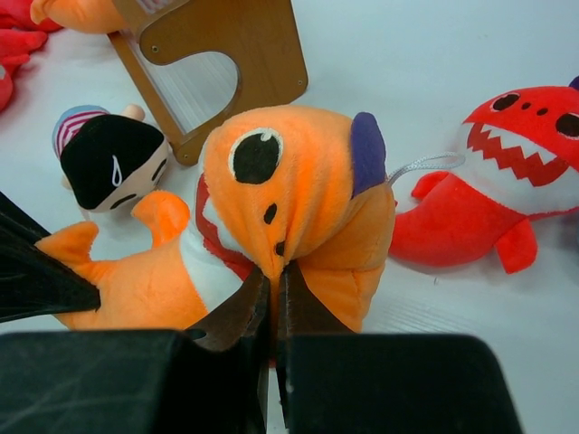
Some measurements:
What's the camera's distance to point (99,274)? Use centimetres. A rough figure will do. Tell me briefly.
About 19cm.

What's the distance from my viewpoint to point (196,250)? Use centimetres. A rough figure will do. Tell me briefly.
Depth: 15cm.

Straight-line distance, point (557,190) to point (53,85)? Use centimetres. A rough figure will do. Tell me briefly.
roughly 70cm

What's the distance to point (53,85) from the camera position? Use centimetres. A rough figure will do. Answer in a sentence.
It's roughly 58cm from the lens.

how much farther is point (121,88) compared to point (359,91)
Use centimetres. A rough figure will do. Tell me briefly.
10cm.

Could you check which is nearer to the camera, point (122,125) or point (557,190)? Answer in a sentence.
The closer one is point (557,190).

how far is point (122,125) from point (99,274) in real life
Use centimetres. A rough figure will do. Answer in a sentence.
The distance is about 25cm.

Estimate the true distance between point (196,250) and point (359,91). Use centimetres. A rough figure will do. Tell me briefly.
Best guess: 36cm.

